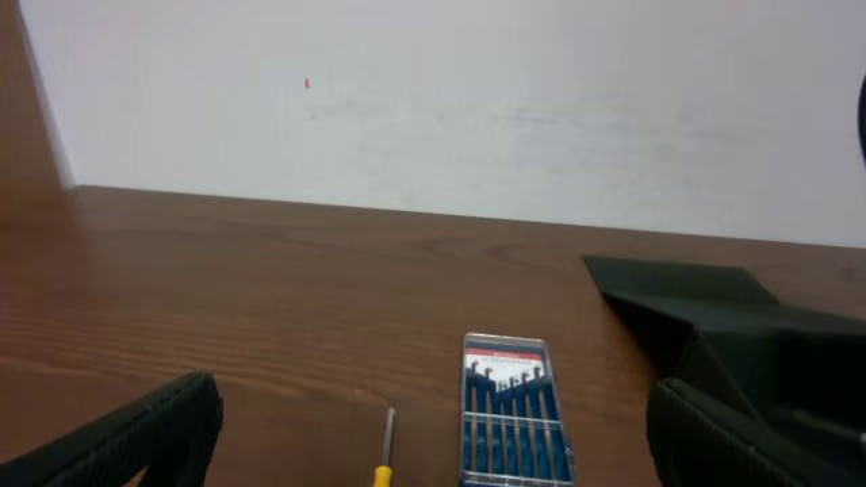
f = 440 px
sideways move needed to align with the blue screwdriver-set case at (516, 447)?
1: left by 2 in
2: right by 2 in
Answer: 2
How far is the blue screwdriver-set case beyond where the jaws currently end, along the gripper axis?
1: 9 in
2: 3 in
3: 5 in
4: 1 in
Answer: 3
How much up or down, in end-effector terms, separates the jaws' aim from the blue screwdriver-set case?
1: down by 7 in
2: up by 7 in
Answer: 1
